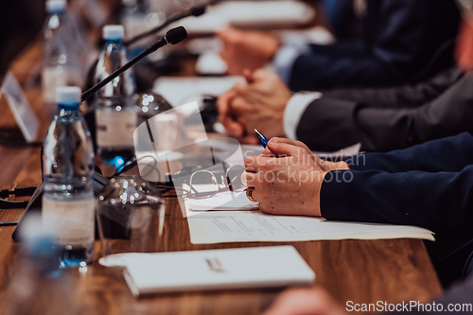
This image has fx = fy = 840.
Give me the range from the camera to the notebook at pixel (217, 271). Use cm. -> 90.1
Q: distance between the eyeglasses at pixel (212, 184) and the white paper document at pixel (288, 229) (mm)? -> 183
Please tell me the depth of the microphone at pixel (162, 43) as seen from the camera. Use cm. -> 109.0
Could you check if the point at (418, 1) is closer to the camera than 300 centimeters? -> yes
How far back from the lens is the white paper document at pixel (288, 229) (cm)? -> 104.4
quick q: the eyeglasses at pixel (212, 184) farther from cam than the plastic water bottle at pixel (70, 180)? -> yes
